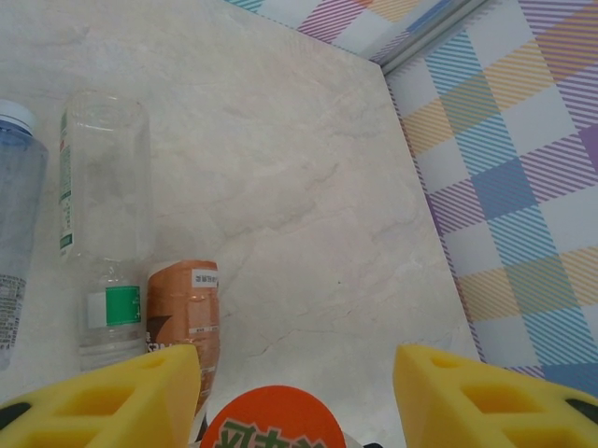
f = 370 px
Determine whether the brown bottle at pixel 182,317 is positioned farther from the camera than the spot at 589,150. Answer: no
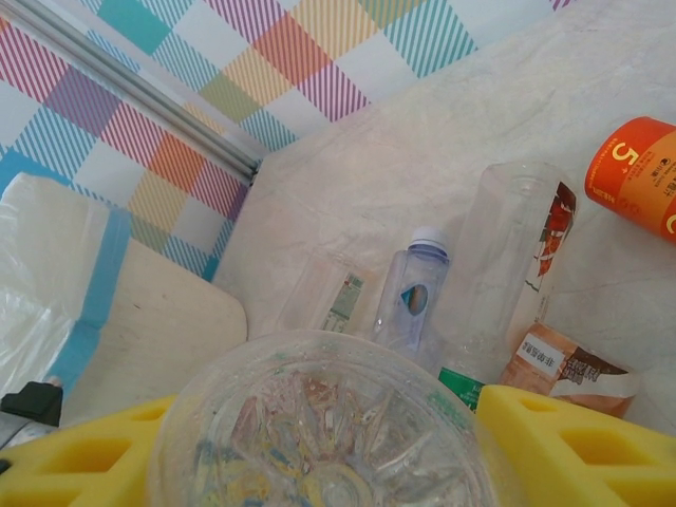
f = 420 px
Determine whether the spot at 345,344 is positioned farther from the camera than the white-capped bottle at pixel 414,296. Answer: no
